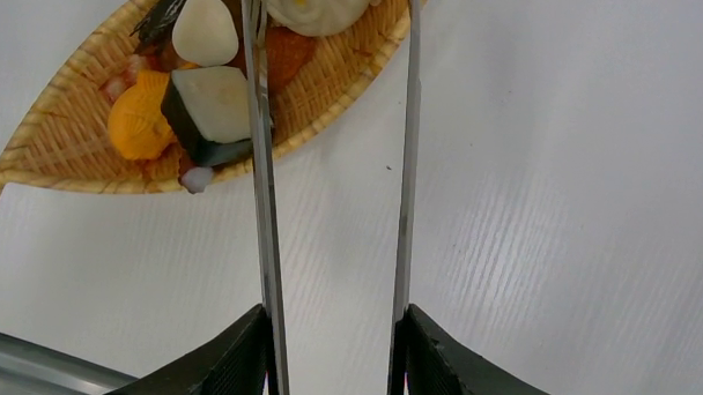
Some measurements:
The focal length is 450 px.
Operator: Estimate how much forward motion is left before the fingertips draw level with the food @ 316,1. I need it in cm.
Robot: 13.8 centimetres
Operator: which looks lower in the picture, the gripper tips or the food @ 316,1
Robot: the gripper tips
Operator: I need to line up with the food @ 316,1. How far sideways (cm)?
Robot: left: 0.9 centimetres
